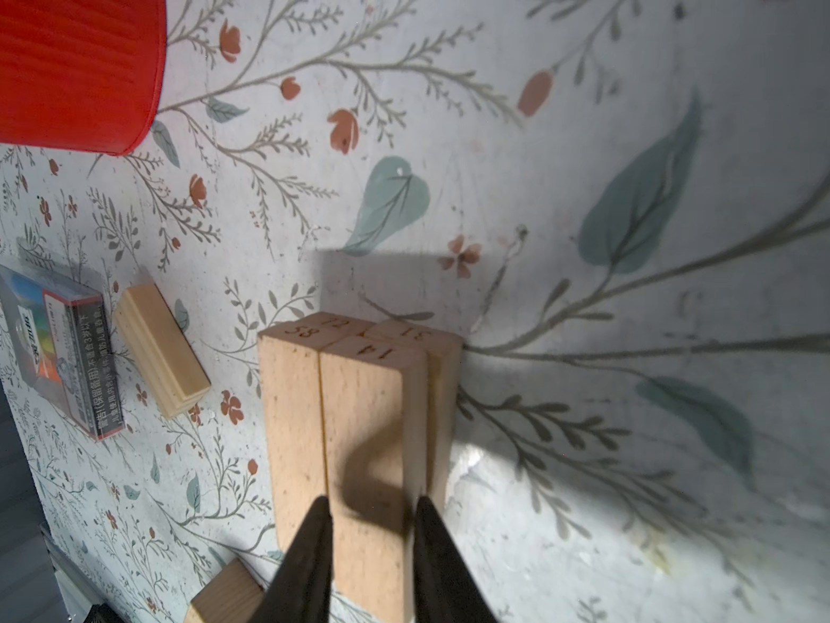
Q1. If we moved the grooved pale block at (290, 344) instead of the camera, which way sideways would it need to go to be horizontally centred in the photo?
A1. right

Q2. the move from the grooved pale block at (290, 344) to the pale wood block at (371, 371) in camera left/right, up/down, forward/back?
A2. right by 2.2 cm, then down by 0.5 cm, then back by 1.3 cm

